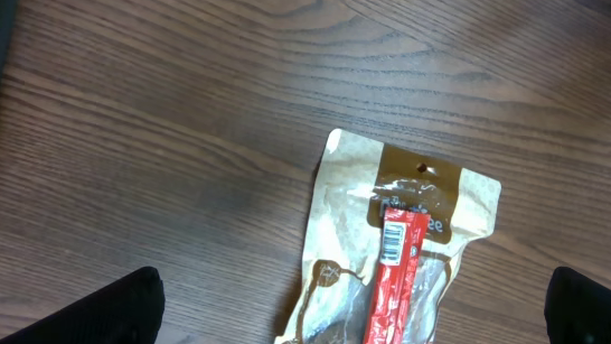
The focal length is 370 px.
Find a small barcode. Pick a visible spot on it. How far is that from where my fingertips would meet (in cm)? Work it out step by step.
Where the fingertips would meet: pixel (345, 287), depth ~ 9.5 cm
Small barcode: pixel (393, 238), depth ~ 26.4 cm
Forward = object depth - fingertip depth = 26.4 - 9.5 = 16.9 cm
Right of the fingertips ~ 3.3 cm
Down from the fingertips ~ 2.4 cm
Distance = sqrt(forward**2 + right**2 + down**2) = sqrt(16.9**2 + 3.3**2 + 2.4**2) = 17.4 cm
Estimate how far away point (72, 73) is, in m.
0.24
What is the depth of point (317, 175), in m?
0.28
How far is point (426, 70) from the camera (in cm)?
28.5
